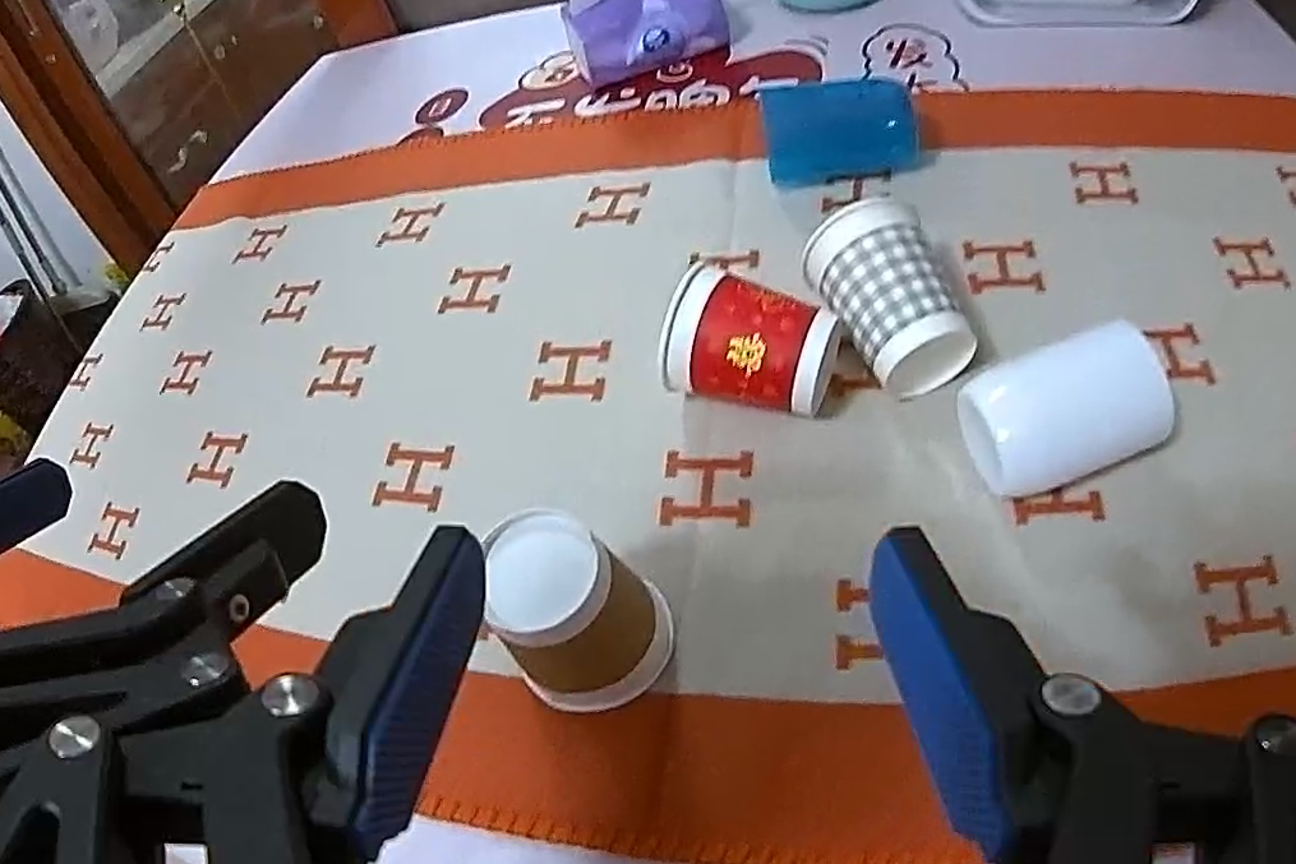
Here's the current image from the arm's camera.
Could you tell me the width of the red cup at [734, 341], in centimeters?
approximately 5.8 centimeters
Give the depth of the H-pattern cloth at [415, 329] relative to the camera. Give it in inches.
approximately 20.1 inches
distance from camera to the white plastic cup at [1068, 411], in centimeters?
approximately 31.2 centimeters
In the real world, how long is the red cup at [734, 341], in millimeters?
approximately 84 millimeters
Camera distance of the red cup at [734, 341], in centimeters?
approximately 37.3 centimeters
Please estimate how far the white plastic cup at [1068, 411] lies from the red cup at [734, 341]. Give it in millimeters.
approximately 159 millimeters
